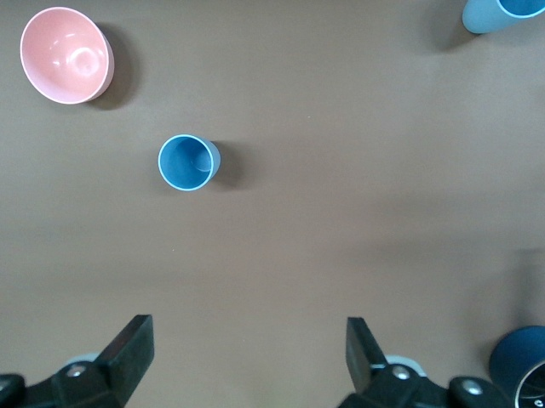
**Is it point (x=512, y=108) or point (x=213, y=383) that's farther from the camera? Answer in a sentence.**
That's point (x=213, y=383).

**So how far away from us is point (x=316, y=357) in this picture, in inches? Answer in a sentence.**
The depth is 24.9 inches.

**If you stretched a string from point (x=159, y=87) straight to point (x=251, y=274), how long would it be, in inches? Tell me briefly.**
Approximately 14.1 inches.

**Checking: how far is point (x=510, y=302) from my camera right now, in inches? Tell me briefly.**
23.2 inches, roughly.

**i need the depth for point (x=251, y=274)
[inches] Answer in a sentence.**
I'd estimate 23.7 inches.

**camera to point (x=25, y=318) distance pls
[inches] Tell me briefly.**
25.5 inches from the camera.

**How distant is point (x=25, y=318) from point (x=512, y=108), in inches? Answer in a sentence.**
That's roughly 37.8 inches.

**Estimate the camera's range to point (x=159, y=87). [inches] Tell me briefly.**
21.3 inches, roughly.

